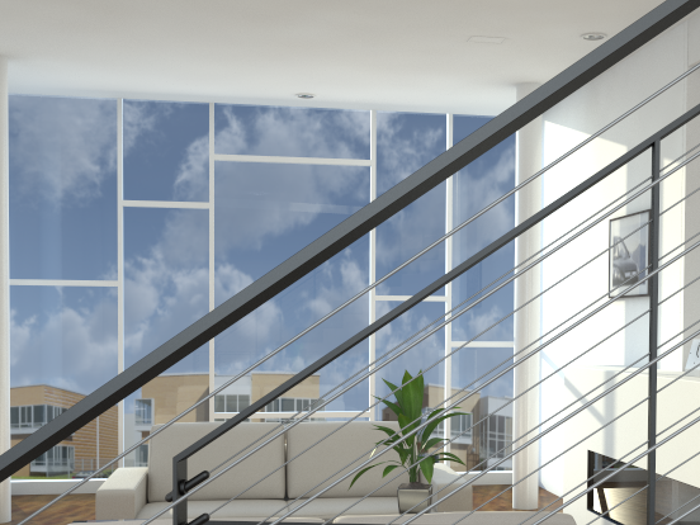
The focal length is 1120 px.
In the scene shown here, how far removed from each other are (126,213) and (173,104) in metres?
0.73

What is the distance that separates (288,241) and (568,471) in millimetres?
2541

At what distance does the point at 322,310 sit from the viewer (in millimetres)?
7211

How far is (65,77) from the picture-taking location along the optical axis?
657 cm

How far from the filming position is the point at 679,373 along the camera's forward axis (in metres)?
4.70

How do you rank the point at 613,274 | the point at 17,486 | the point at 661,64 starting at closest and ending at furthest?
1. the point at 661,64
2. the point at 613,274
3. the point at 17,486

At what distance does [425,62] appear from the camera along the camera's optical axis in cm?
595

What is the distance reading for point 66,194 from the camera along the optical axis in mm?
7079

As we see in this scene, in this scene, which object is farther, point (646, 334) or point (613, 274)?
point (613, 274)

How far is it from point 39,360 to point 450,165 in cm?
649

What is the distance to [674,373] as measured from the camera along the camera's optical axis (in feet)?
15.4

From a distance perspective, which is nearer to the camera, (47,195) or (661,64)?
(661,64)

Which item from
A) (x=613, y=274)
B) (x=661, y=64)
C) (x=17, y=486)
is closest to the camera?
(x=661, y=64)

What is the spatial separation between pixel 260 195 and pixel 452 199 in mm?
1221

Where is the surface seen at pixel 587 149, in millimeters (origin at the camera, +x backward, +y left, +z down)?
(-6328, -1341, -641)

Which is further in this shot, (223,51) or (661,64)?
(223,51)

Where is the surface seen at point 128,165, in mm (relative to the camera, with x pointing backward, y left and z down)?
(-7128, 1343, -583)

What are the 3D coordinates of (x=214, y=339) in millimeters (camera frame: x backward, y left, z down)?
(-7129, 840, 484)

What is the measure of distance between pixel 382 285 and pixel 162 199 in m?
1.46

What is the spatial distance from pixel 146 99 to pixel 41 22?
176cm

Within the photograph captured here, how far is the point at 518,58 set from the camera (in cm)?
580

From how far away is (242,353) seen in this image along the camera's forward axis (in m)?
7.14

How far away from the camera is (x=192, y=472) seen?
207 inches
